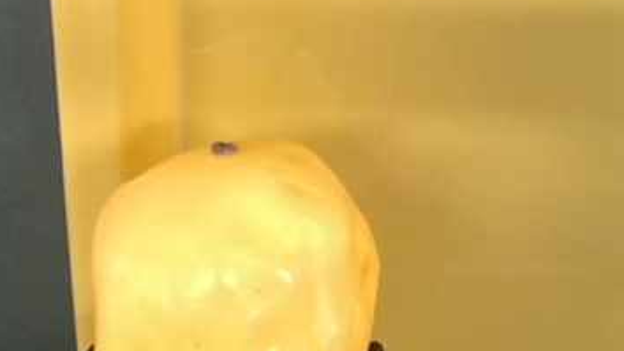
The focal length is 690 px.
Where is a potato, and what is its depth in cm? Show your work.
Position in the image: (237, 263)
Edge pixels: (96, 349), (365, 349)
Size in the image = 365 - 96 = 269 px
Actual size ≈ 5.2 cm
Depth = focal length * actual size / size in the image = 690 * 5.2 / 269 = 13.3 cm
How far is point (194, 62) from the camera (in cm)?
17.5
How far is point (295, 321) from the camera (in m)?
0.123
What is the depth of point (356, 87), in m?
0.179
